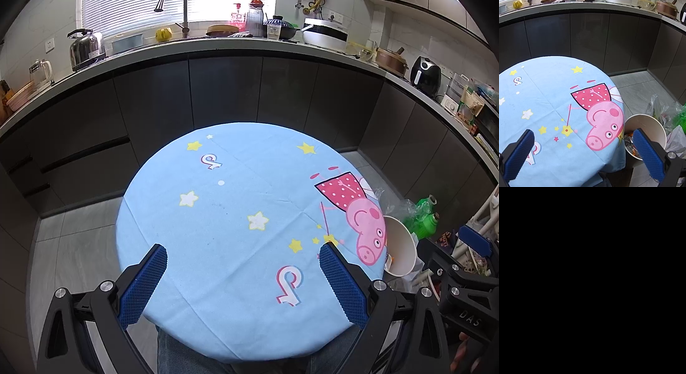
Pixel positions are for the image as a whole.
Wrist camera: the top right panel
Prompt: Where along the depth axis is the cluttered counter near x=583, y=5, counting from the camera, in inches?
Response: approx. 28.9 in

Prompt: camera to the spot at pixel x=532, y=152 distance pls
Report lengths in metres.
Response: approx. 0.244 m

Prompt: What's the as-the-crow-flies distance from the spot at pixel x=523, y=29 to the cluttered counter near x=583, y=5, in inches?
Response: approx. 18.6 in

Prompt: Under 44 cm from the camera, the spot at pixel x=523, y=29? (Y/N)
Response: N

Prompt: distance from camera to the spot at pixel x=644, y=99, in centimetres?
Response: approx. 117.8 cm

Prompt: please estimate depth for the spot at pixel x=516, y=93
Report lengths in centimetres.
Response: approx. 37.5 cm

